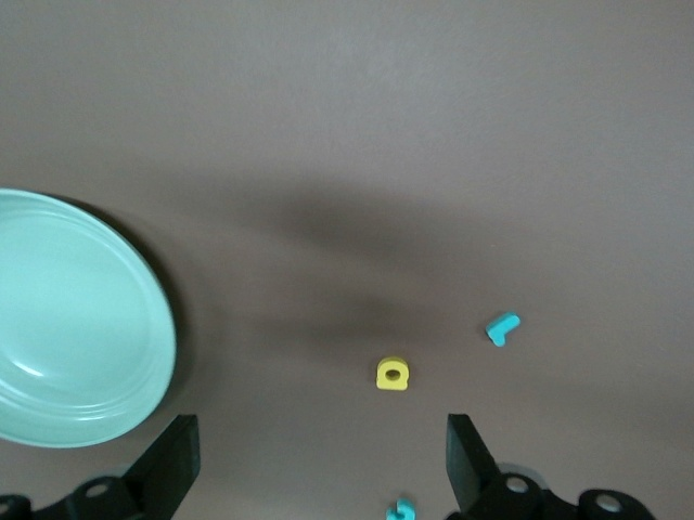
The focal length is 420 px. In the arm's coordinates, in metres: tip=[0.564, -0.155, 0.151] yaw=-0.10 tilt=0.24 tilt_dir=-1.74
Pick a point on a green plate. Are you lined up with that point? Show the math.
Green plate: at (88, 333)
Where the gripper would land: (338, 282)
Error right in the picture ≈ -0.191 m
Error up in the picture ≈ -0.036 m
Picture right, in the arm's axes = (cos(yaw), sin(yaw)) = (cos(-0.10), sin(-0.10)) = (0.995, -0.100)
Picture up, in the arm's axes = (-sin(yaw), cos(yaw)) = (0.100, 0.995)
Move = error right × picture right + error up × picture up = -0.191 × (0.995, -0.100) + (-0.036) × (0.100, 0.995) = (-0.194, -0.017) m
Goal = tip + move = (0.564, -0.155) + (-0.194, -0.017) = (0.370, -0.172) m
Distance to move = √((-0.194)² + (-0.017)²) = 0.195 m
Lined up (within 0.02 m)? 0.195 ≥ 0.02, so no
